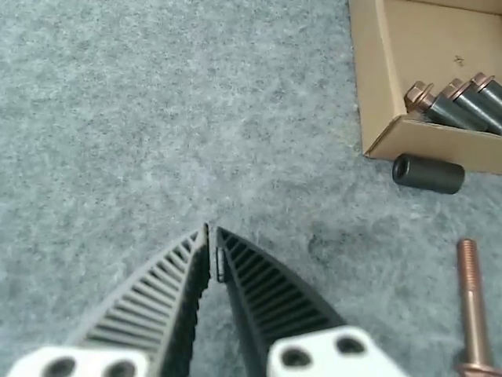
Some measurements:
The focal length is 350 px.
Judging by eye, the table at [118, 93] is 0.206 meters from the camera.
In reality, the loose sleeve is 0.017 meters wide.
